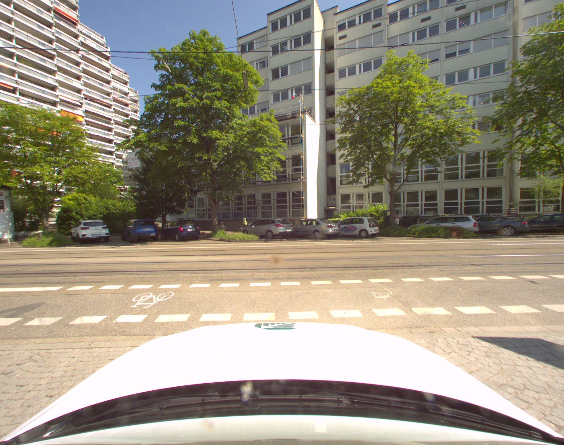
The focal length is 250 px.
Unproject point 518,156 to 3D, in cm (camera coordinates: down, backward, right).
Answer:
(-713, -2867, 2565)

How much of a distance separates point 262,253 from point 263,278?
4.21 m

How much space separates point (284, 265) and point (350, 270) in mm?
1988

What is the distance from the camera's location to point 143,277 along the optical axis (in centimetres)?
652

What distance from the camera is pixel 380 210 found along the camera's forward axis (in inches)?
970

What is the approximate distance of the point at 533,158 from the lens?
22.6 meters

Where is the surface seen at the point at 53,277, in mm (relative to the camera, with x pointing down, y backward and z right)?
(1505, -6597, -6310)

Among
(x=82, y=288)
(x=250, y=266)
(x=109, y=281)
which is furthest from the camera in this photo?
(x=250, y=266)

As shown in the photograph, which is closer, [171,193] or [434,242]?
[434,242]

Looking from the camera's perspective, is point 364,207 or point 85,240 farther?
point 364,207

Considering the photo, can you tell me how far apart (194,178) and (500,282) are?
19.8m

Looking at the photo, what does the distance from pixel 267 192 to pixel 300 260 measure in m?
19.5

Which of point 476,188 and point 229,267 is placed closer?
point 229,267

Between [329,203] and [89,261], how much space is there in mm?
27223

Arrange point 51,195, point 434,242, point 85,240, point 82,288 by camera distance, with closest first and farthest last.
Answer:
point 82,288, point 434,242, point 85,240, point 51,195

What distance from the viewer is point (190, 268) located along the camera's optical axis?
756cm

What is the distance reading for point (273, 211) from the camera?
27.2 m

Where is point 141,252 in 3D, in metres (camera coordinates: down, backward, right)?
(1.40, -11.37, -6.58)

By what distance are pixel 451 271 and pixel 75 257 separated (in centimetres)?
1357

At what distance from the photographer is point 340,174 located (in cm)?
3119

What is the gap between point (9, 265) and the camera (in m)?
8.46

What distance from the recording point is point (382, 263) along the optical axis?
795 centimetres

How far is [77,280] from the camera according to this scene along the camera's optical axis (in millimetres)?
6332
